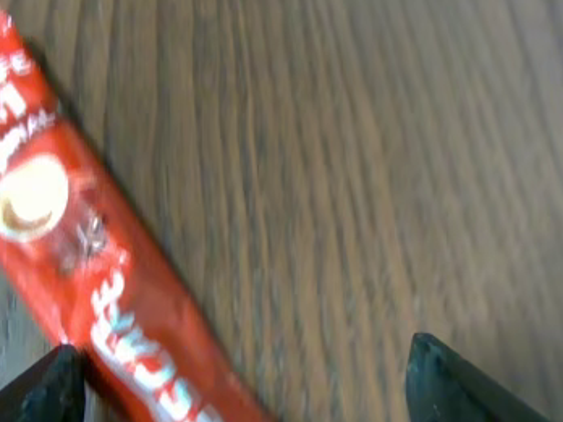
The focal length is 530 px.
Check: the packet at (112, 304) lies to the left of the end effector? yes
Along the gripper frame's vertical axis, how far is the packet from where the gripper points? The packet is 9 millimeters up.
